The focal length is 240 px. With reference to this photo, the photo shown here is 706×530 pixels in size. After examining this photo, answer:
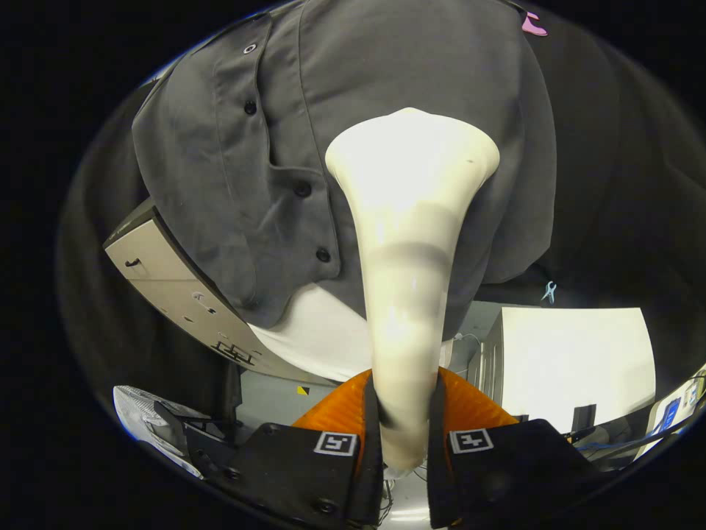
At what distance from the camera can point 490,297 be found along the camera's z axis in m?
1.123

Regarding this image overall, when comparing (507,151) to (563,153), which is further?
(563,153)

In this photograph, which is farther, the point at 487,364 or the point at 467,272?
the point at 487,364

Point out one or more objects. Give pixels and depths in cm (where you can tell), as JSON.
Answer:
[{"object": "white under-layer", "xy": [318, 338], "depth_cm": 35.1}, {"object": "garment steamer", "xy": [409, 243], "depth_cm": 10.6}, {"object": "white cabinet", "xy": [575, 361], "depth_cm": 36.0}, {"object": "grey shirt", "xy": [384, 96], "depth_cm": 12.7}, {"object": "pale perforated board", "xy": [170, 287]}]

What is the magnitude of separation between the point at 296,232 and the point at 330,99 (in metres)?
0.140

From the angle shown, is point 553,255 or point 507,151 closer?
point 507,151

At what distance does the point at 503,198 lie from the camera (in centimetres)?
15.5

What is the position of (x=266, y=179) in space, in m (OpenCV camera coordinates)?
(-0.081, -0.087, 0.194)

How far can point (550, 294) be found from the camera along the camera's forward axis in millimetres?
942

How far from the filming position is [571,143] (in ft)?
1.546

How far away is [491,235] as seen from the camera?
0.616 feet

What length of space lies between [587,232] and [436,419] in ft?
3.634

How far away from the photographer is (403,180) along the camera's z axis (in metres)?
0.110

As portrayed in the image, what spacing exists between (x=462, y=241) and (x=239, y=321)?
0.507 meters

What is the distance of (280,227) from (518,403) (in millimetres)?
598

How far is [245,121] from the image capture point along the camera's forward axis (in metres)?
0.161

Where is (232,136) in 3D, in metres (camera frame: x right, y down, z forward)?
(-0.122, -0.136, 0.174)

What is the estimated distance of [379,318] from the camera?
109 mm
